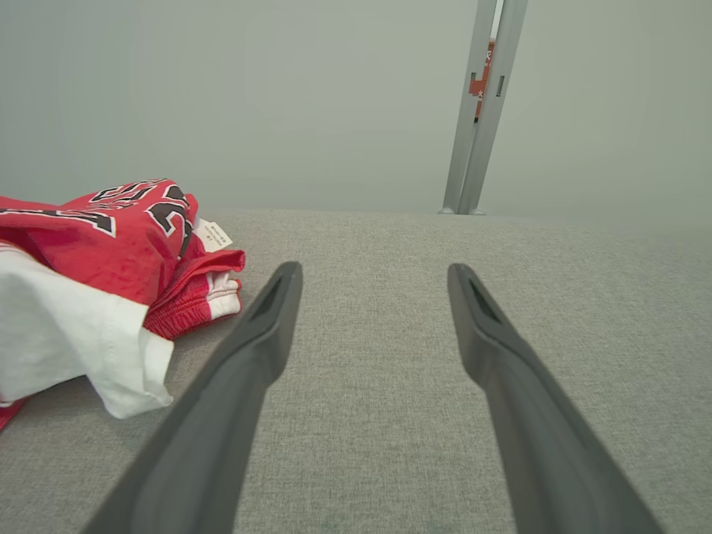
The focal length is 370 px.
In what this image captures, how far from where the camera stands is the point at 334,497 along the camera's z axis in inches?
7.01

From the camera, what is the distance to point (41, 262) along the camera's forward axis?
0.197 metres

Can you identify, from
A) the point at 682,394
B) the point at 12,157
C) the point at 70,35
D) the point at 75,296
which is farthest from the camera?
the point at 12,157

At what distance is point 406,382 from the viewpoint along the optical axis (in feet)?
0.751

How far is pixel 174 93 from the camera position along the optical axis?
632 millimetres

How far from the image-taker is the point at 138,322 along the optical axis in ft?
0.518

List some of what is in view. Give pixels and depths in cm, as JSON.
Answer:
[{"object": "garment", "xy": [36, 297], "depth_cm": 16.1}]

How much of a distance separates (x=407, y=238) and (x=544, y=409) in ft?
1.063

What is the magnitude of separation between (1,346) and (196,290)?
3.89 inches

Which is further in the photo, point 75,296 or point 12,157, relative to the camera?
point 12,157

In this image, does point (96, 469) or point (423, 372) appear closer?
point (96, 469)

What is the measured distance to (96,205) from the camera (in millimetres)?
260

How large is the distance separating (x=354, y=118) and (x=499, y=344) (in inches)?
25.65

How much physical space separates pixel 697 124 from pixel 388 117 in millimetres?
609

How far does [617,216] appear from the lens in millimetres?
769

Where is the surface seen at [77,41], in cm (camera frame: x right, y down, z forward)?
(-46.6, -37.7, 58.3)

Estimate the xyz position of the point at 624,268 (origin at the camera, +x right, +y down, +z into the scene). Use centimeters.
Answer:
(26.3, 0.2, 34.6)

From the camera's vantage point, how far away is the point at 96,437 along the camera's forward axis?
19.8cm
